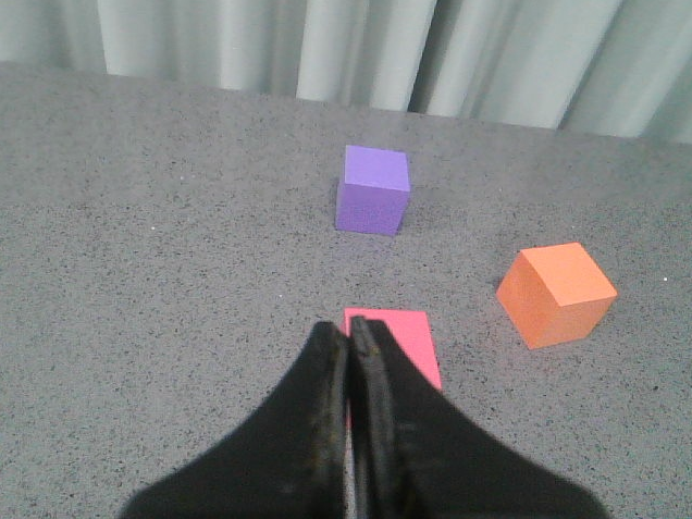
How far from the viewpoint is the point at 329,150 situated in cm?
60.6

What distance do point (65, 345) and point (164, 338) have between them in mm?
68

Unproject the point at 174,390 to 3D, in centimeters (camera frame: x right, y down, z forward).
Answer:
(-12.1, 9.2, 38.5)

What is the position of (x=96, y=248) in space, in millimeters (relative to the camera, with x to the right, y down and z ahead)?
(-213, -10, 458)

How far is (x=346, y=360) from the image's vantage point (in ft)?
0.372

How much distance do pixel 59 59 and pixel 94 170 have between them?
0.242 m

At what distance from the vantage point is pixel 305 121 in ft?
2.094

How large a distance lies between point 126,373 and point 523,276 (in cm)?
31.9

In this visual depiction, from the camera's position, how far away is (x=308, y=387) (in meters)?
0.089

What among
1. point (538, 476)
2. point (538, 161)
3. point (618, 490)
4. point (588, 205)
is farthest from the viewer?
point (538, 161)

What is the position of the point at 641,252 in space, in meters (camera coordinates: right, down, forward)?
(0.311, -0.007, 0.567)

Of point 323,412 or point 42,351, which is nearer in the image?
point 323,412

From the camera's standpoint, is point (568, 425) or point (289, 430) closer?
point (289, 430)

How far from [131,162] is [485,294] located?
373mm

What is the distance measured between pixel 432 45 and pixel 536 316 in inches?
15.24

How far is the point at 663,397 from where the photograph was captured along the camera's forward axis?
1.464ft

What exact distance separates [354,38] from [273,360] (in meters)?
0.421

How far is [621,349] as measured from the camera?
1.554 feet

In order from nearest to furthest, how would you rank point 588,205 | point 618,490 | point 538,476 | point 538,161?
point 538,476 → point 618,490 → point 588,205 → point 538,161

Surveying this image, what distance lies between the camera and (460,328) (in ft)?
1.518

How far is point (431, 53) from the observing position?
66.8cm

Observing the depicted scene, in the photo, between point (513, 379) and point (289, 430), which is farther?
point (513, 379)

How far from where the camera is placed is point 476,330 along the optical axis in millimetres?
464
